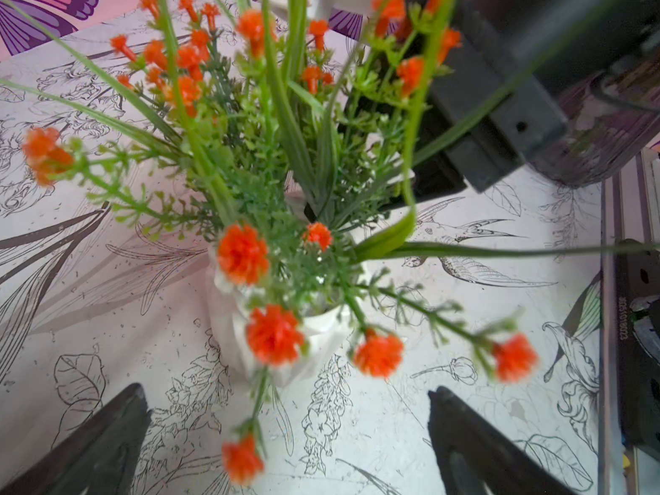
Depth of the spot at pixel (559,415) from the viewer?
246 mm from the camera.

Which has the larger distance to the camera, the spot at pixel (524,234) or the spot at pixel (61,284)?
It would be the spot at pixel (524,234).

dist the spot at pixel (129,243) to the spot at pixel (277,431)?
approx 184 mm

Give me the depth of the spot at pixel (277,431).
Its depth is about 188 mm.

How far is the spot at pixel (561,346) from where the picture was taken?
That's 277 mm.

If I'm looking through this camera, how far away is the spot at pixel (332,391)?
Estimated at 209 mm.

